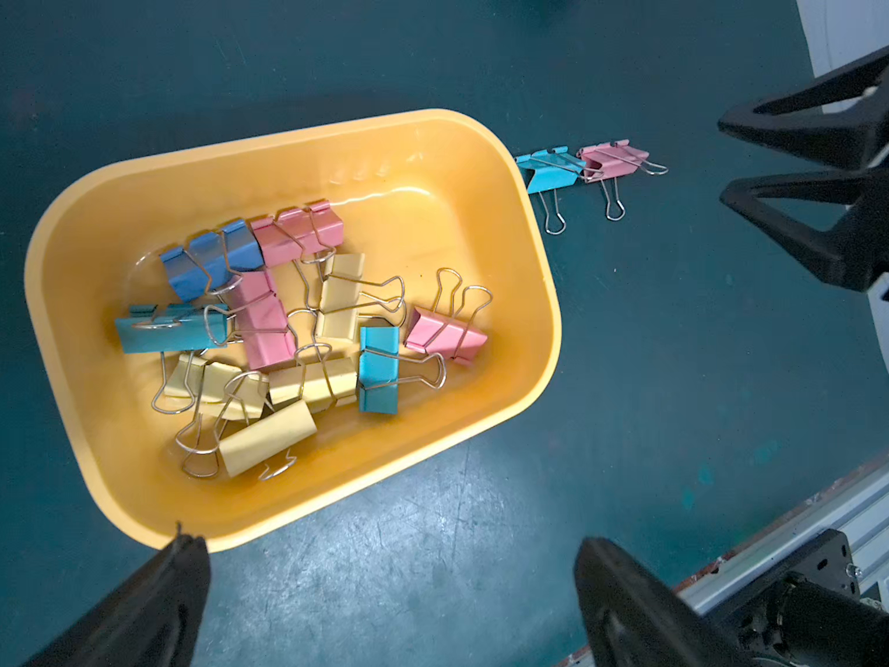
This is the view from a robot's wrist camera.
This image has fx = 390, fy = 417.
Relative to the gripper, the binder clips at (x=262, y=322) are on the left.
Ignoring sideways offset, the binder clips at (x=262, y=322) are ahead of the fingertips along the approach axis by fourteen centimetres.
